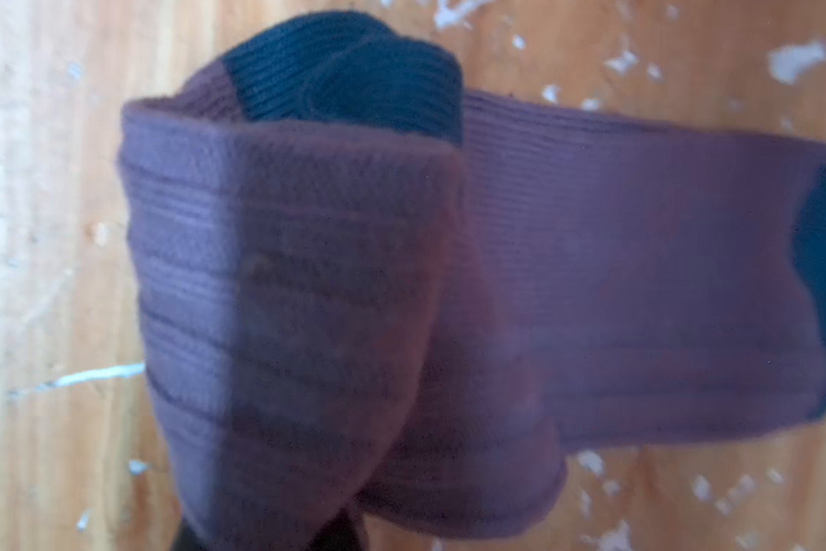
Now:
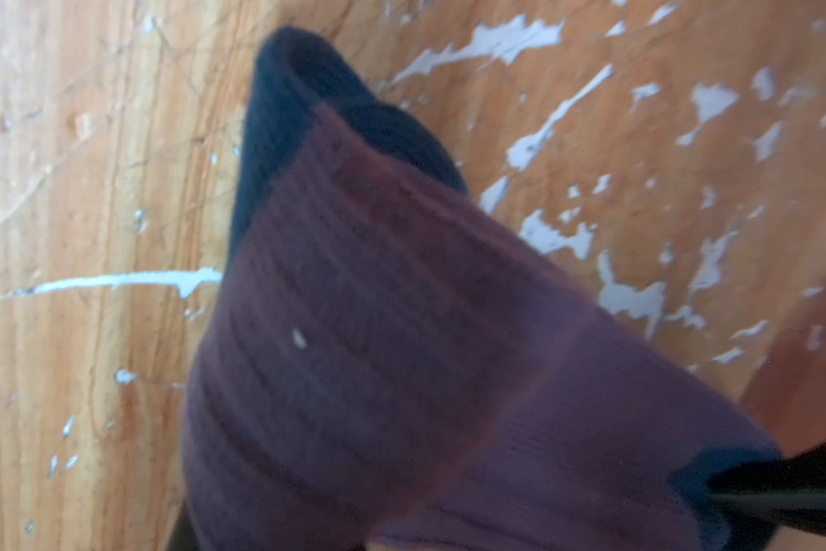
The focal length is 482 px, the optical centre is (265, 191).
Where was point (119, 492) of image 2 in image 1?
out of view
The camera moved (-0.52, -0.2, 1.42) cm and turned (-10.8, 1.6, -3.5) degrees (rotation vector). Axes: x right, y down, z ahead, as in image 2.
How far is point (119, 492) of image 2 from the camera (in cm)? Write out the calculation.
Match in image 1: out of view, so can't triangulate
Depth: about 11.1 cm
